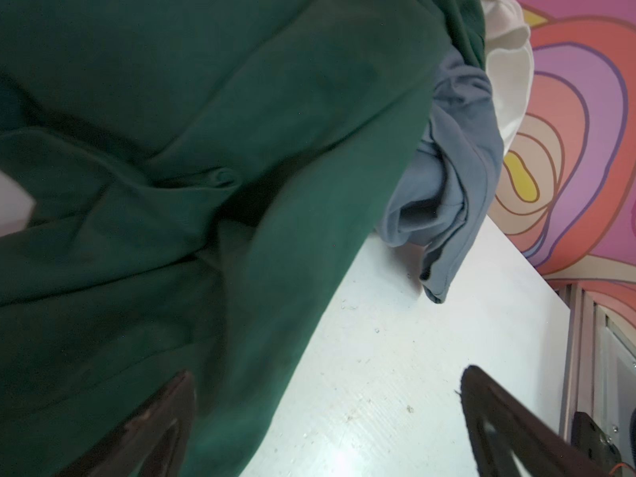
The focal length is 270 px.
Question: Depth check: is the point at (576,318) in front of the point at (86,63) from the camera's point of view?
Answer: no

Question: Which of the point at (590,31) and the point at (344,427) is at the front, depth-wise? Reply in plain English.
Answer: In the depth comparison of the point at (590,31) and the point at (344,427), the closer one is the point at (344,427).

Question: So how far away from us is the point at (505,425) in this picture (cm)? Reply in plain English.
Answer: From where the picture was taken, the point at (505,425) is about 7.2 cm away.

Question: Am I right that the point at (310,429) is closer to the camera than the point at (419,433), or not?
Answer: yes

Question: Taking depth into account, what's the distance between the point at (590,31) and the point at (344,427) (cm)? Reply in plain English.
Answer: The estimated distance from the point at (344,427) to the point at (590,31) is 47.2 cm.

Question: Calculate the distance from the point at (86,63) to the point at (419,433). In cm, please. Reply in plain English.
Answer: In the real scene, the point at (86,63) and the point at (419,433) are separated by 34.2 cm, point to point.

Question: I need the actual distance from the point at (505,425) to the point at (310,429), not the on-screen one. In cm, please. Reply in plain English.
Answer: The direct distance between the point at (505,425) and the point at (310,429) works out to 17.3 cm.

